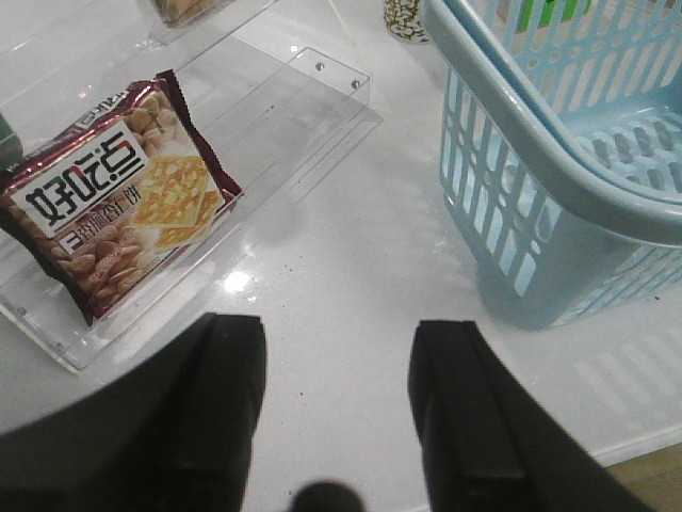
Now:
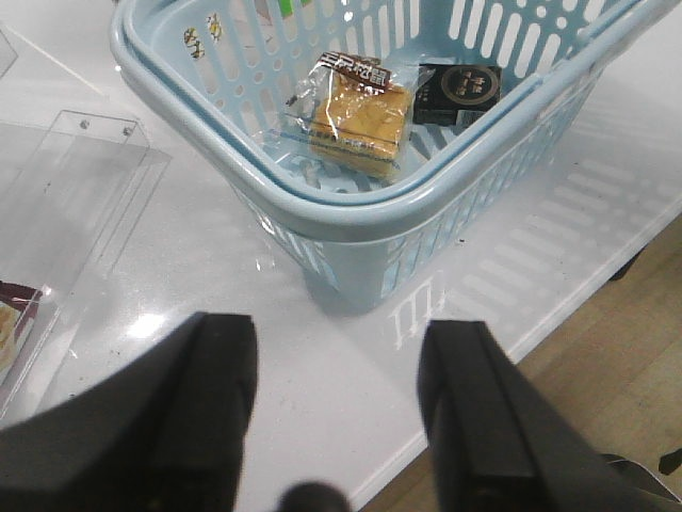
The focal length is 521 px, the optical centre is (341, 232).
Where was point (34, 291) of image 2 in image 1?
[240, 191]
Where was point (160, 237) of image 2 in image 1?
[354, 186]
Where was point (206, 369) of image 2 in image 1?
on the gripper
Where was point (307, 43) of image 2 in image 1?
[566, 53]
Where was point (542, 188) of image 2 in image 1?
out of view
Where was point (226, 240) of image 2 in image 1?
[413, 211]
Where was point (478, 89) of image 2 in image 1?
out of view
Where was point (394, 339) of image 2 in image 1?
[556, 367]
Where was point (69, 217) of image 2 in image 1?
[281, 140]
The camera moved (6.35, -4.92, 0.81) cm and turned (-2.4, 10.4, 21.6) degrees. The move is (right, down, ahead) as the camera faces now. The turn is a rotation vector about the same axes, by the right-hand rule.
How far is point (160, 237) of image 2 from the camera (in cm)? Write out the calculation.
Same point in image 1: (354, 186)
Lens distortion: small
Corrected for the turn = (354, 186) rotated by (2.4, -10.4, -21.6) degrees = (238, 180)
Shift in x = 238 - 160 = 78 px
Pixels from centre = 238 - 341 = -103 px
Depth = (focal length * move right - pixels from centre * move ahead) / shift = (521 * 6.35 - (-103) * 0.81) / 78 = (3308.35 - (-83.43)) / 78 = 3391.78 / 78 = 43.5 cm
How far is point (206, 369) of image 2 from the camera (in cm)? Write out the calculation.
Same point in image 1: it moves with the camera, so can't triangulate
Estimated depth: about 9.4 cm
